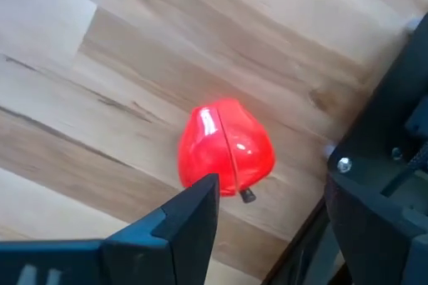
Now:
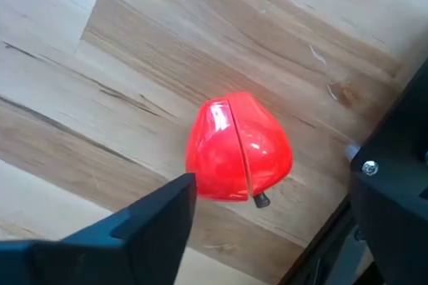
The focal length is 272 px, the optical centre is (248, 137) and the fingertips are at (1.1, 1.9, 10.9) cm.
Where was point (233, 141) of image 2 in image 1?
[221, 143]
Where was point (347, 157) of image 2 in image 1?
[324, 155]
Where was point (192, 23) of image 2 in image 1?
[184, 38]
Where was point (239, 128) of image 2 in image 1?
[226, 131]
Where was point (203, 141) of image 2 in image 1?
[194, 144]
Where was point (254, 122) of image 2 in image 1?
[240, 126]
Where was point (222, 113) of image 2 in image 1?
[211, 118]
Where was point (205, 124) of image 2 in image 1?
[196, 128]
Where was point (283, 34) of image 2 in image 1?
[265, 48]
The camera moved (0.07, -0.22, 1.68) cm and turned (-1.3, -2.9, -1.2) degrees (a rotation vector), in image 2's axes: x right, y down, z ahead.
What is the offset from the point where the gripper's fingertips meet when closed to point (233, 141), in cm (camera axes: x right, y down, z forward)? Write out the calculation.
In image 1: (221, 143)
Lens distortion: small
Corrected for the turn = (221, 143) rotated by (1.3, 2.9, 1.2) degrees = (235, 136)
Shift in y = 136 - 141 = -5 px, too small to triangulate
Depth by eye ≈ 13.1 cm
Right of the camera = (x - centre x) × depth / focal length = (233 - 248) × 13.1 / 272 = -0.7 cm
Down from the camera = (y - centre y) × depth / focal length = (141 - 137) × 13.1 / 272 = 0.2 cm
Offset = (right, down, depth) - fingertips = (-0.7, 0.2, 13.1) - (1.1, 1.9, 10.9) = (-1.8, -1.7, 2.2) cm
Between the fingers? no
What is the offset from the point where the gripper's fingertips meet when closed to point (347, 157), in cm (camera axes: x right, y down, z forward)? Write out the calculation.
In image 1: (324, 155)
Lens distortion: small
Corrected for the turn = (324, 155) rotated by (1.3, 2.9, 1.2) degrees = (339, 151)
Shift in x = 339 - 347 = -8 px, too small to triangulate
Depth by eye ≈ 18.6 cm
Right of the camera = (x - centre x) × depth / focal length = (347 - 248) × 18.6 / 272 = 6.8 cm
Down from the camera = (y - centre y) × depth / focal length = (157 - 137) × 18.6 / 272 = 1.4 cm
Offset = (right, down, depth) - fingertips = (6.8, 1.4, 18.6) - (1.1, 1.9, 10.9) = (5.7, -0.5, 7.7) cm
Between the fingers? no
